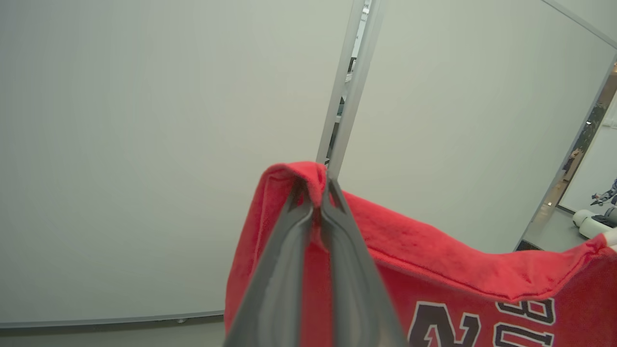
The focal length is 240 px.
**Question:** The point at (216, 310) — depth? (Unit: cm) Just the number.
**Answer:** 75.3

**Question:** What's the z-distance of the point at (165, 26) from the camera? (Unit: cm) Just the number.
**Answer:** 47.3

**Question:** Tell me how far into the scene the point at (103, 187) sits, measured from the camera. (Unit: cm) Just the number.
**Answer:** 53.8

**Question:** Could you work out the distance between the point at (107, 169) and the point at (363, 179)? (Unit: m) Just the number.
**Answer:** 0.680

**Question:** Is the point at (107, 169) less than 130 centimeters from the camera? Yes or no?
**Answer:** Yes

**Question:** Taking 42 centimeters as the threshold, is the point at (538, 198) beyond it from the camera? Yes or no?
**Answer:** Yes

